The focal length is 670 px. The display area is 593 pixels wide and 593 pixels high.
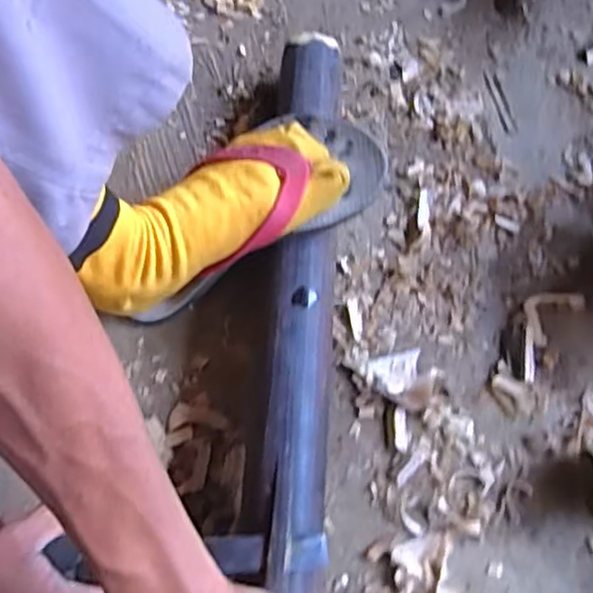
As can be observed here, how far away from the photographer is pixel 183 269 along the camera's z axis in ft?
1.52

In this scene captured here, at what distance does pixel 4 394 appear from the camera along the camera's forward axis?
23.8cm

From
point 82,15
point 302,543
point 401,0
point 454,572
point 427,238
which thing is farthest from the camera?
point 401,0

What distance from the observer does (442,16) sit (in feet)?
1.97

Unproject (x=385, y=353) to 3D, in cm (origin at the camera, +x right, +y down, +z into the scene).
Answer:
(6.9, 4.1, 52.6)

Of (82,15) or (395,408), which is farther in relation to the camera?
(395,408)

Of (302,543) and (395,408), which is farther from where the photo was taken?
(395,408)

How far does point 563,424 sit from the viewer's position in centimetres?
51.7

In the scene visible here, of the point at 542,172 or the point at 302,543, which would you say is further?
the point at 542,172

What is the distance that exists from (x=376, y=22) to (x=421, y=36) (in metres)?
0.04

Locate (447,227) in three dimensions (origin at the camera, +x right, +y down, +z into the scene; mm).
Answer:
(125, -60, 552)

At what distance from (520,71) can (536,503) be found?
36.3cm

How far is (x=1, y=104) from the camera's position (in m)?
0.27

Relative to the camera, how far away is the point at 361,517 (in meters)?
0.50

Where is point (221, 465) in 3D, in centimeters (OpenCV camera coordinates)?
(-5.6, 12.1, 51.0)

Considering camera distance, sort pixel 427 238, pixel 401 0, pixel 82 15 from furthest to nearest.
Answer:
1. pixel 401 0
2. pixel 427 238
3. pixel 82 15

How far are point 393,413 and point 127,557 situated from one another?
0.880 ft

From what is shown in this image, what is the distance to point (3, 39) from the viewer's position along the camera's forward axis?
0.830 feet

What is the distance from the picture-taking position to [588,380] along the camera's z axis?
523 millimetres

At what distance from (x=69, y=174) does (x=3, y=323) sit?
0.457 feet

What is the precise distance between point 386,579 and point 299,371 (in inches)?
6.34

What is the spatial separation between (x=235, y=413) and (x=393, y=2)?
400 millimetres

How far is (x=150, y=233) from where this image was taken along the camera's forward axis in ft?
1.45
